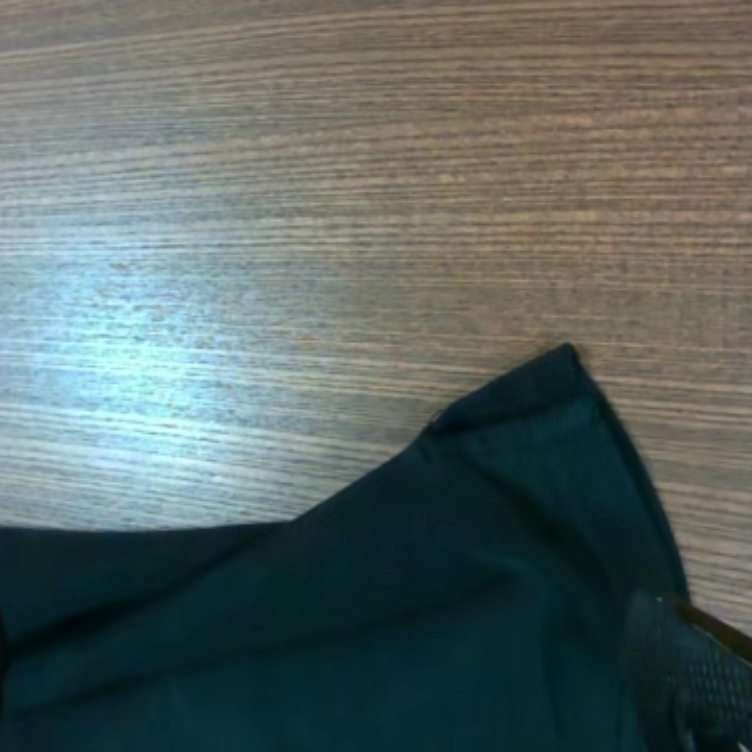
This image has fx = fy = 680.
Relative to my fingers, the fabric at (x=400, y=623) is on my right.
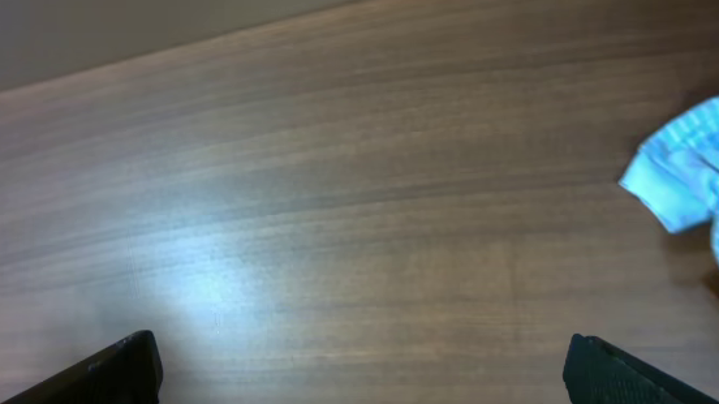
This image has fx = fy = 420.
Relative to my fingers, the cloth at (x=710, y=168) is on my right.
